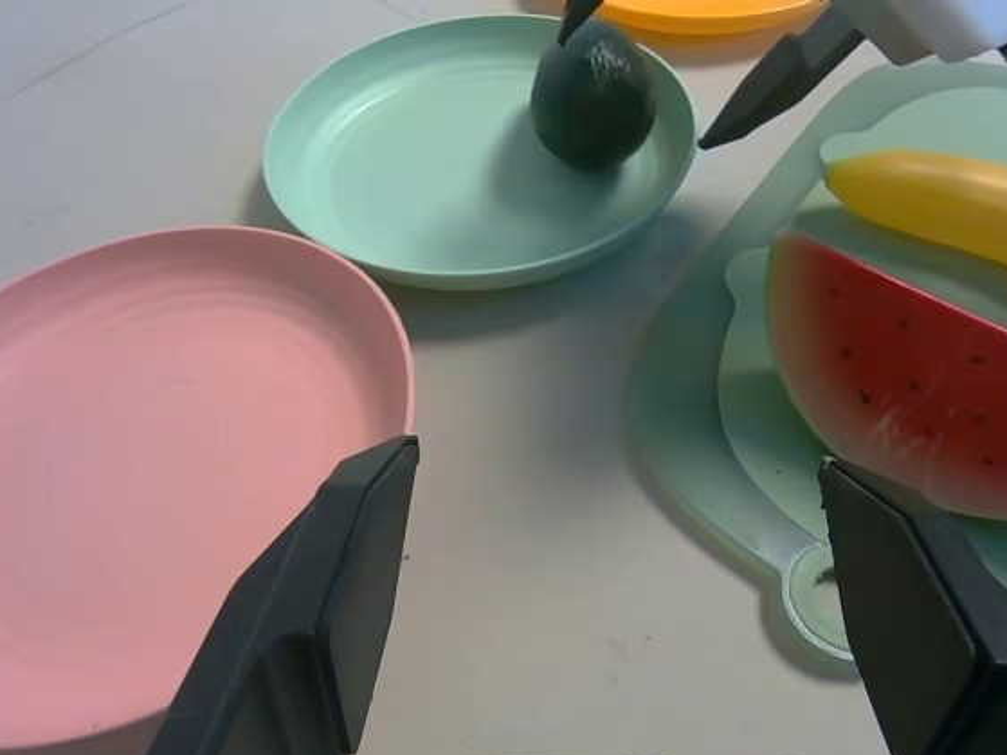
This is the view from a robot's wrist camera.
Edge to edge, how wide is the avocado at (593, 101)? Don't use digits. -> Six centimetres.
